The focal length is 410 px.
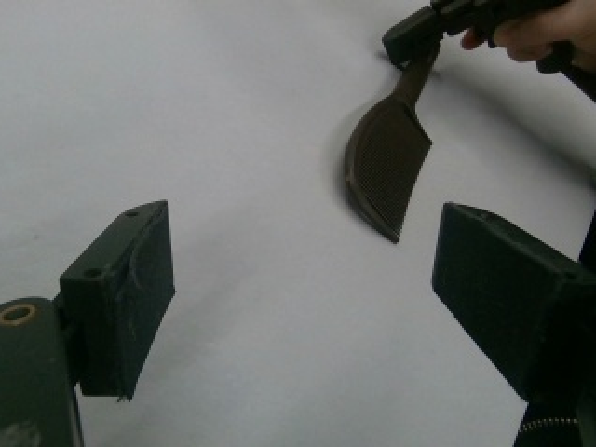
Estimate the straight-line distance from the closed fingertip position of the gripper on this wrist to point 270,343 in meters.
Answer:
0.065

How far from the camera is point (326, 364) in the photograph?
0.165 metres

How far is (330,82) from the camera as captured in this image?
0.273 metres

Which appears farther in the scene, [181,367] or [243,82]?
[243,82]

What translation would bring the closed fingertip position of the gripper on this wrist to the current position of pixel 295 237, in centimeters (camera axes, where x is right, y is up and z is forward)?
(-0.2, -0.5, 7.8)

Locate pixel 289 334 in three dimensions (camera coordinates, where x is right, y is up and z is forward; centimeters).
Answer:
(-0.4, -4.5, 16.4)

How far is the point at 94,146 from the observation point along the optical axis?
0.535ft

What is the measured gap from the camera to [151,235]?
0.273ft

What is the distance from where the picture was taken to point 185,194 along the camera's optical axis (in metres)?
0.173

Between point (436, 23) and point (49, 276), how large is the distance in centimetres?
29.8

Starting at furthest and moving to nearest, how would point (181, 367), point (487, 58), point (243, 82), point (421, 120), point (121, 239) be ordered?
point (487, 58), point (421, 120), point (243, 82), point (181, 367), point (121, 239)

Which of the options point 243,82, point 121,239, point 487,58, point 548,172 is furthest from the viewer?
point 487,58

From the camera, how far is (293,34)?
11.17 inches

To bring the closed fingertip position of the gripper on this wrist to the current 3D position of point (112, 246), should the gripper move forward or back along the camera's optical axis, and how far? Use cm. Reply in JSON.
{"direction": "back", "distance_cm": 4.0}

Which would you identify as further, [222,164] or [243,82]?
[243,82]

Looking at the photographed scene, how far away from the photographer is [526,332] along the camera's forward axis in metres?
0.079

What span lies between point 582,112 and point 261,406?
1.633 feet

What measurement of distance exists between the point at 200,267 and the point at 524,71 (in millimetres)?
449

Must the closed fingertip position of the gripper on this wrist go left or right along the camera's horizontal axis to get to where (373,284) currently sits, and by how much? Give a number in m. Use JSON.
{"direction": "right", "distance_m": 0.036}

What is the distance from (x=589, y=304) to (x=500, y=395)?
152 mm

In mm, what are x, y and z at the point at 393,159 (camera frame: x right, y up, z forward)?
(57, 39, 252)

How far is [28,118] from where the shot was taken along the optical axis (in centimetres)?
15.5

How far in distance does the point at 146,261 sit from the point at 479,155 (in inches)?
11.63

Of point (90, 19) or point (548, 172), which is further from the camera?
point (548, 172)

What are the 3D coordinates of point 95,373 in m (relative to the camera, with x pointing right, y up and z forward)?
(-0.036, -0.027, 0.068)

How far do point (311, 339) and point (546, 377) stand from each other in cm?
10.0

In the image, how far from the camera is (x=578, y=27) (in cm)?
28.8
